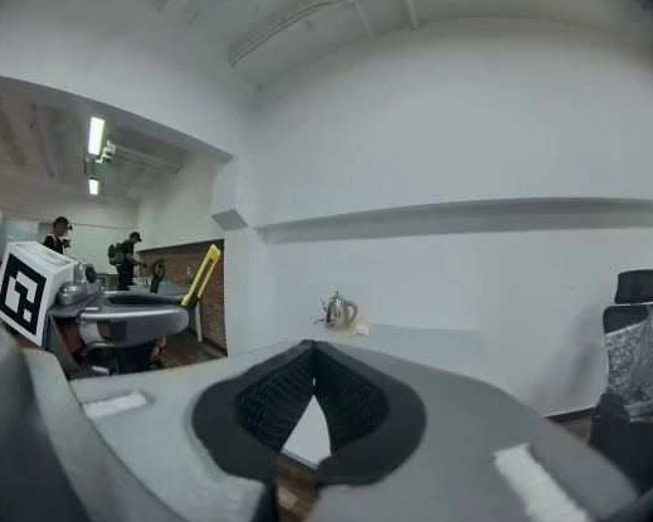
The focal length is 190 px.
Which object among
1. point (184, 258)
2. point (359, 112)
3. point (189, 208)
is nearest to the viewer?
point (359, 112)

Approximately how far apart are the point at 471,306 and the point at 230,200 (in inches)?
69.70

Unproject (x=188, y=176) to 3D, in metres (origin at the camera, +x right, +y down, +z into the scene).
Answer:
(-2.031, -1.235, 2.244)

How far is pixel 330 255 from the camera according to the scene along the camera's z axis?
51.17 inches

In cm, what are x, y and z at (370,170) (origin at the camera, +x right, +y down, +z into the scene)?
(25.7, -51.5, 101.2)

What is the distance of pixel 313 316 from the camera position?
4.489 ft

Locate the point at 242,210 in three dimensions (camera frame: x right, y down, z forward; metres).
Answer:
(-0.659, -0.393, 1.373)

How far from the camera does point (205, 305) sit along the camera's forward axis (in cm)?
211.7

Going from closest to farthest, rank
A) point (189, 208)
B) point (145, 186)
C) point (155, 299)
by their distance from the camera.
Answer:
point (155, 299) → point (189, 208) → point (145, 186)

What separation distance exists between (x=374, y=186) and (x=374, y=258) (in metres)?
0.428

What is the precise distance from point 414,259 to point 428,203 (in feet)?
1.086

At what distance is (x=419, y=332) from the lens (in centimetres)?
98.4

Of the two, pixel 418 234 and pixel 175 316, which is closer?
pixel 175 316

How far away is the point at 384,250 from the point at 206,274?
1067mm

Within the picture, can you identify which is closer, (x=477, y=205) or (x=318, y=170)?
(x=477, y=205)

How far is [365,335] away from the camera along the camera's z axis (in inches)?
39.64

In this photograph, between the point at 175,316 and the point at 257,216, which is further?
the point at 257,216

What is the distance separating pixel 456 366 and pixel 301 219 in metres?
1.136

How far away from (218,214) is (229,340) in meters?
1.161

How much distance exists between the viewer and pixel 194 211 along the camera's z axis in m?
2.092

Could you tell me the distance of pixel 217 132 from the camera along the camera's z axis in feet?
3.878

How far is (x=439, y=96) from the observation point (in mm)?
799

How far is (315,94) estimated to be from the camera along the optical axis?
3.852 ft
